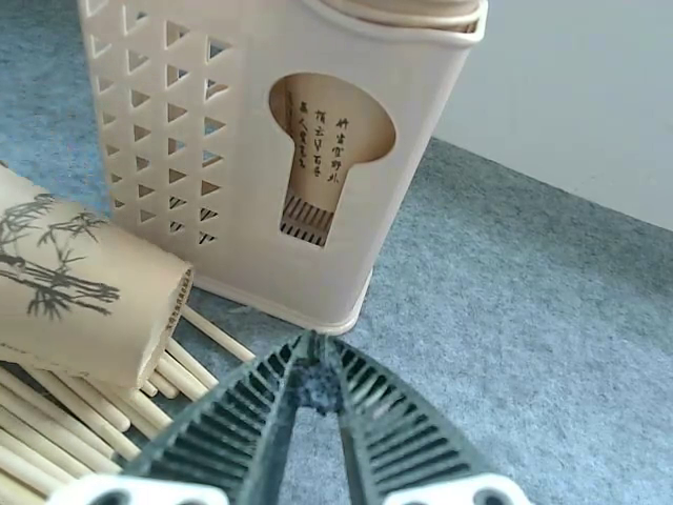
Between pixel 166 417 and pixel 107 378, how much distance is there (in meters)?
0.030

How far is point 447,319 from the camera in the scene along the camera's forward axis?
0.925 ft

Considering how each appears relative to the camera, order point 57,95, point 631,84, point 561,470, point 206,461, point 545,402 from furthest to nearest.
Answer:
point 631,84, point 57,95, point 545,402, point 561,470, point 206,461

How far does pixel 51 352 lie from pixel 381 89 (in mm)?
149

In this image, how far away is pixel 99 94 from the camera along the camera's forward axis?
193 millimetres

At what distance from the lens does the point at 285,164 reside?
0.191 meters

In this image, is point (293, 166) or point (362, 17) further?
point (293, 166)

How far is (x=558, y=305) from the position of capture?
318 mm

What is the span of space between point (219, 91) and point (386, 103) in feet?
0.216

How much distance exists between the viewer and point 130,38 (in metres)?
0.172

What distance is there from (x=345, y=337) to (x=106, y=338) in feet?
0.393

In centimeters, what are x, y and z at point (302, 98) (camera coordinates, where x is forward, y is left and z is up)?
(17.8, 1.7, 5.8)

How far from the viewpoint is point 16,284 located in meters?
0.166

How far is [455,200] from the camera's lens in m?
0.380

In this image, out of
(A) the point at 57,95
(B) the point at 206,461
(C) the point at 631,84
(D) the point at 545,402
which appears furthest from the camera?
(C) the point at 631,84

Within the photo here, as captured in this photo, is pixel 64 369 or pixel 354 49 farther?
pixel 64 369

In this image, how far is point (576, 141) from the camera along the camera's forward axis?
41.4 centimetres

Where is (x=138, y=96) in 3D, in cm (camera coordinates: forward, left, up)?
(19.1, 8.5, 6.3)

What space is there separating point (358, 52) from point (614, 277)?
29.7cm

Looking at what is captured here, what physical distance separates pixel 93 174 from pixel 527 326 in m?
0.284

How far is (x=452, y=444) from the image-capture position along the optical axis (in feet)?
0.281

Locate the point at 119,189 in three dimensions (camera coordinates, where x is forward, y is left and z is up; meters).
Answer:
(0.225, 0.108, 0.030)

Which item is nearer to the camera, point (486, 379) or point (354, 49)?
point (354, 49)
